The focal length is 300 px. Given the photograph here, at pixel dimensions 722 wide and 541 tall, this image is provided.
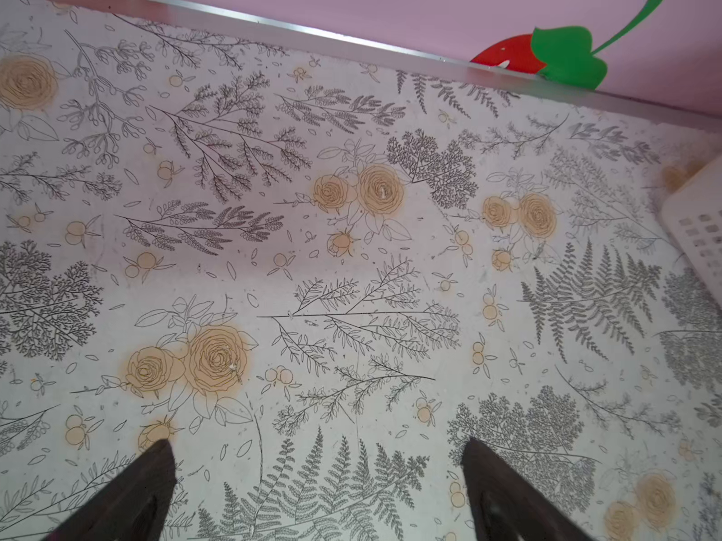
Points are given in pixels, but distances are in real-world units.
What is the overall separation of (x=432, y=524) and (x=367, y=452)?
0.07 metres

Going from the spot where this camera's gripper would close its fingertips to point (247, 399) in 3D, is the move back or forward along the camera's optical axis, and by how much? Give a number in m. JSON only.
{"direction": "forward", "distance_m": 0.102}

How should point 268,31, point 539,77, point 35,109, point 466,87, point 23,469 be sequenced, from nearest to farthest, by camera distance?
point 23,469 < point 35,109 < point 268,31 < point 466,87 < point 539,77

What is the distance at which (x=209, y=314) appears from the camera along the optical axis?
195 millimetres

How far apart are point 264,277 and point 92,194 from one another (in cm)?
12.7

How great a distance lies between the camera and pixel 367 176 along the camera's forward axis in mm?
253

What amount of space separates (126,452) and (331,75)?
301 mm

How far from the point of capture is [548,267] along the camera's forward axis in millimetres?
289

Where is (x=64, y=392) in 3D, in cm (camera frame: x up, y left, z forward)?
(-7.0, 18.2, 16.0)

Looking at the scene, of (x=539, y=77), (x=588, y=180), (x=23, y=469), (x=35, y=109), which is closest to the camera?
(x=23, y=469)

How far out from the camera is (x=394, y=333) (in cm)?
23.4

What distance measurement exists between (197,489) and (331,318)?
13.3cm

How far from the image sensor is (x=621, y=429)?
0.28 metres

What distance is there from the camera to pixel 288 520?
187 millimetres

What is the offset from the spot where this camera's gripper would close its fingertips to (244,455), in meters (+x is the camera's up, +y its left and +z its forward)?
(-0.059, 0.063, 0.095)

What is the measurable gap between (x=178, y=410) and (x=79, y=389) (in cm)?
6.1

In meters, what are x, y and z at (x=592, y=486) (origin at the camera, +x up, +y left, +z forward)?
(-0.161, -0.181, 0.260)

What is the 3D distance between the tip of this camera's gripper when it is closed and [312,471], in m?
0.13

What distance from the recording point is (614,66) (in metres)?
0.35

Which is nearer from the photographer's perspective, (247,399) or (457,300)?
(247,399)

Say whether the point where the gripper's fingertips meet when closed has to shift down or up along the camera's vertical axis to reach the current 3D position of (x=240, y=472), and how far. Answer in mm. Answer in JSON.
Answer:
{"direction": "down", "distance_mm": 68}

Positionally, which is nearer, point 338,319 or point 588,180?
point 338,319

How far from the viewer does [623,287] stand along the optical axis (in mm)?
310

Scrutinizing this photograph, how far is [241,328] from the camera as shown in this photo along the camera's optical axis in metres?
0.20

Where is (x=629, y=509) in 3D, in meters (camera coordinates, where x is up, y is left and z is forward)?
(-0.180, -0.214, 0.266)

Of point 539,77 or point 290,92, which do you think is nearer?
point 290,92

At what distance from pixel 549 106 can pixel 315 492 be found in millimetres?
382
